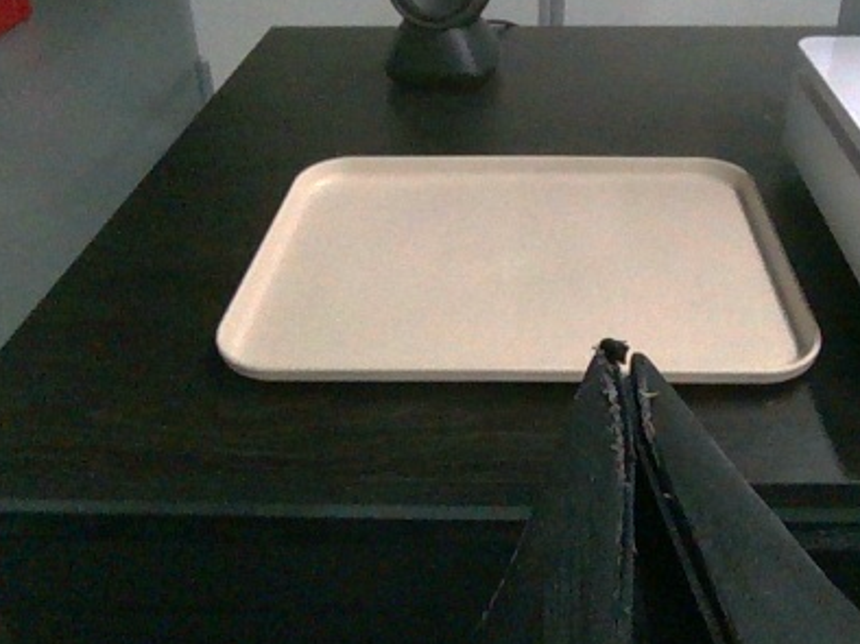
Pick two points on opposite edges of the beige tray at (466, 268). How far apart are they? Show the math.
True span ≈ 30.3 cm
Edges: (250, 267), (789, 270)
Span in pixels = √((789 - 250)² + (270 - 267)²) = 539 px
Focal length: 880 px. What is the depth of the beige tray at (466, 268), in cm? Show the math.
Distance from the camera = focal length · true span / span in pixels = 880 · 30.3 / 539 = 49.5 cm
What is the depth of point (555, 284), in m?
0.495
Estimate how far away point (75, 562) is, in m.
0.400
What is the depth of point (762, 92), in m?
0.732
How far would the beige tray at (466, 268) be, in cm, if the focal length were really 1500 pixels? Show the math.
Distance from the camera = focal length · true span / span in pixels = 1500 · 30.3 / 539 = 84.3 cm
